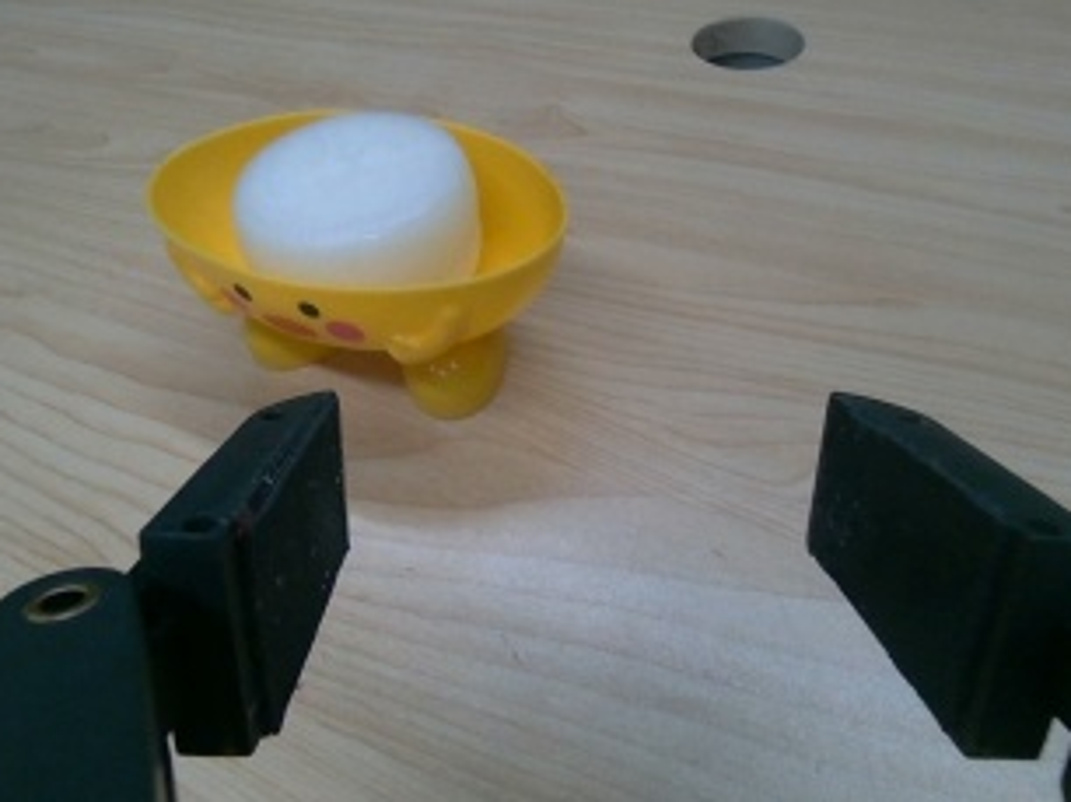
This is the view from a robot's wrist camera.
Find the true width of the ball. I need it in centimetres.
6.4 centimeters.
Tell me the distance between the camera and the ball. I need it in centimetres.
19.0 centimeters.
